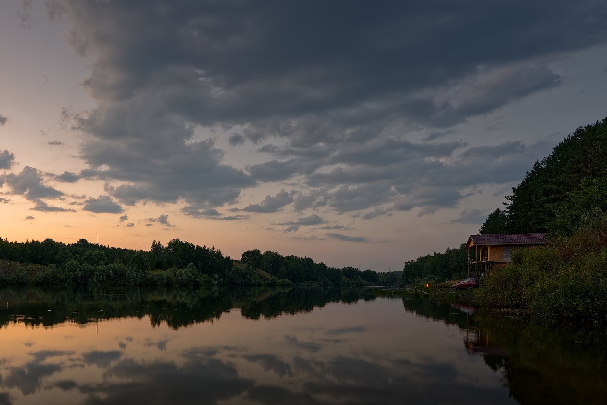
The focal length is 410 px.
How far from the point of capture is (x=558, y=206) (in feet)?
201

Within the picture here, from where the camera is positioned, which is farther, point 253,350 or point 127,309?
point 127,309

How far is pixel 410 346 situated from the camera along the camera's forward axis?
2125 cm

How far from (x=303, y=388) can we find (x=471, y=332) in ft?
55.8

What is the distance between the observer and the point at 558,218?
177 feet

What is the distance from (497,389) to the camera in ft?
44.4

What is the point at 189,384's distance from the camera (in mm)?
13149

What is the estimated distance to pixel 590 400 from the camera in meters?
12.3

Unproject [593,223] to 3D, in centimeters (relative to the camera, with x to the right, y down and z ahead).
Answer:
(2583, 195, 3851)

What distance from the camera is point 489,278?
43461 millimetres

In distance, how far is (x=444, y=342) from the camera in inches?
892

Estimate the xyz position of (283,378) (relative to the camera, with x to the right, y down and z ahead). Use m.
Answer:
(-0.75, 6.30, 14.39)

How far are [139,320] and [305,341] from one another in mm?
14930

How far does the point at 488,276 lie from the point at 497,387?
1406 inches

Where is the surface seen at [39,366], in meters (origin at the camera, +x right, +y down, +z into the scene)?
(-10.32, 6.40, 15.05)

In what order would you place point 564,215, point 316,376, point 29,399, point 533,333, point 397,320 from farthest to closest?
point 564,215 → point 397,320 → point 533,333 → point 316,376 → point 29,399

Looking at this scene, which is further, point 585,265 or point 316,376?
point 585,265

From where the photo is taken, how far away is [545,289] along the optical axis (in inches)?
1175

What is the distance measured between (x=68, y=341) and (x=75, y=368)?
6.90 metres

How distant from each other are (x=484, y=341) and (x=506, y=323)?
8494mm

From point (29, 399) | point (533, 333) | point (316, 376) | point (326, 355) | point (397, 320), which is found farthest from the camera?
point (397, 320)

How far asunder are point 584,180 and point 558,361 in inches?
1792

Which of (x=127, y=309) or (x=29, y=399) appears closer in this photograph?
(x=29, y=399)
